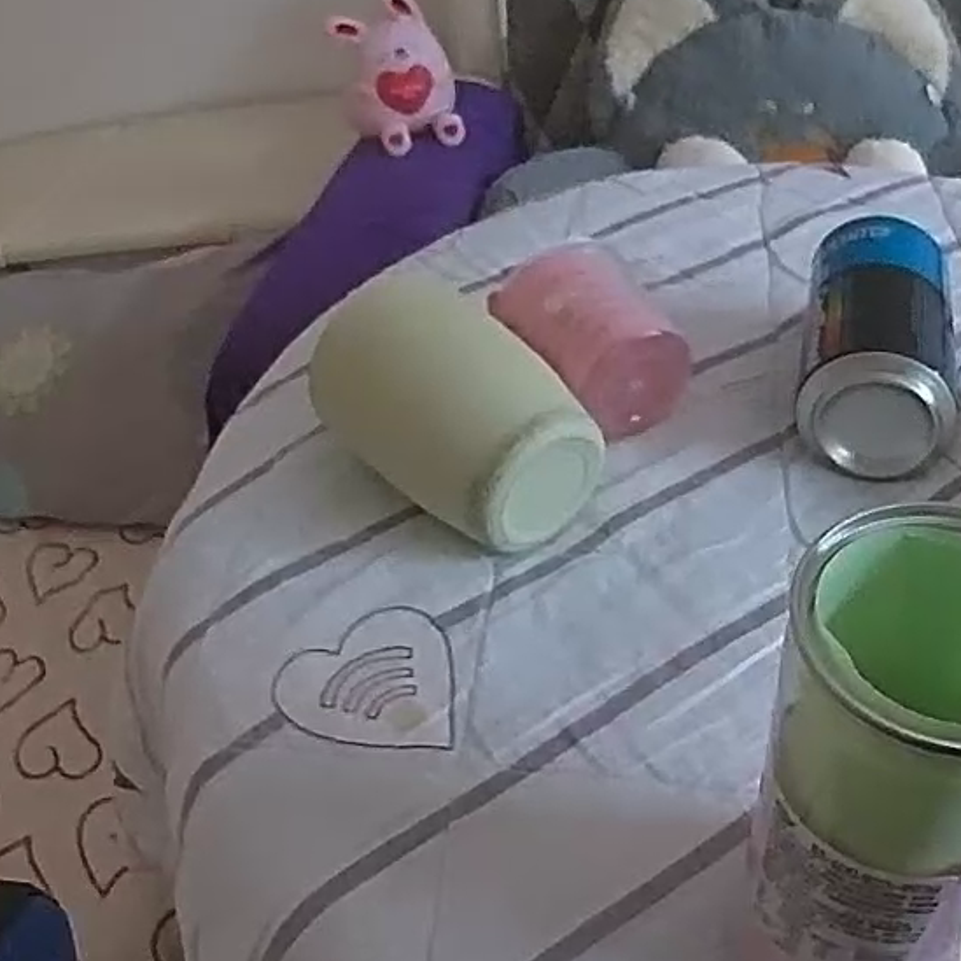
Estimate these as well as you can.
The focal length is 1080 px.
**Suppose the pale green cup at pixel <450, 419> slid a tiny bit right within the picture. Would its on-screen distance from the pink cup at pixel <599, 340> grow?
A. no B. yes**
A

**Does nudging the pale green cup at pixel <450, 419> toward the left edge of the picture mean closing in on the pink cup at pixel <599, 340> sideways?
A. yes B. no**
B

